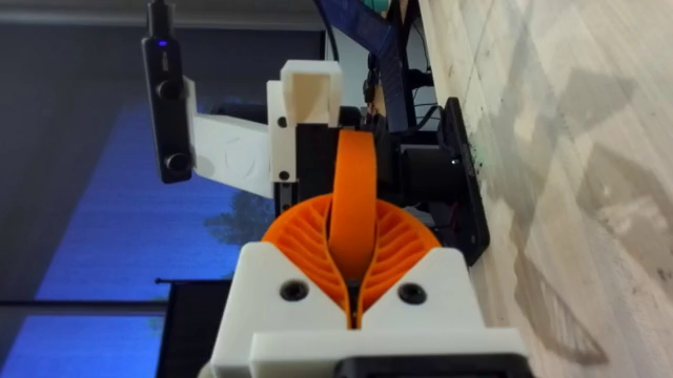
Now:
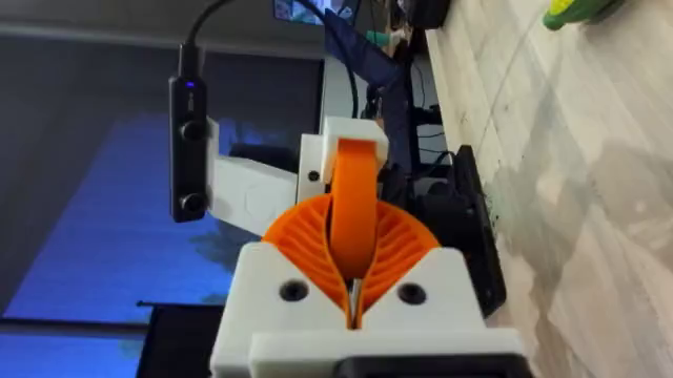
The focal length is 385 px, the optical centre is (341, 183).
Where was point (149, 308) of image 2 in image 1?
[167, 285]
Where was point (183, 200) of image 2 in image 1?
[167, 160]
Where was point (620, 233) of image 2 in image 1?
[584, 160]
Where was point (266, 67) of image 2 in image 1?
[267, 42]
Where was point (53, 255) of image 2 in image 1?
[73, 239]
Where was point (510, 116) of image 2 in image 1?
[490, 60]
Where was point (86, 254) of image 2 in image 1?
[104, 237]
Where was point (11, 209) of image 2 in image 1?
[29, 197]
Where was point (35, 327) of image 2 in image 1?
[62, 307]
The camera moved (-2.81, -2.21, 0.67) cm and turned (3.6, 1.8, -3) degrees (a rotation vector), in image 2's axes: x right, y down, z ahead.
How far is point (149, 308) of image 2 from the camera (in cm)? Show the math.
Match in image 1: (167, 285)
Lens distortion: small
Without the rotation = (167, 285) rotated by (-3.6, -1.8, 3) degrees = (143, 303)
Disparity in x = 143 - 149 = -6 px, too small to triangulate
Depth by eye: about 195.1 cm
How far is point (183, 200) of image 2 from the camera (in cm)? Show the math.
Match in image 1: (167, 160)
Lens distortion: small
Without the rotation = (167, 160) rotated by (-3.6, -1.8, 3) degrees = (154, 175)
Disparity in x = 154 - 183 = -29 px
Pixels from centre = 154 - 341 = -187 px
Depth = (focal length * move right - pixels from centre * move ahead) / disparity = (385 * (-2.81) - (-187) * 0.67) / (-29) = (-1081.85 - (-125.29)) / (-29) = -956.56 / (-29) = 33.0 cm
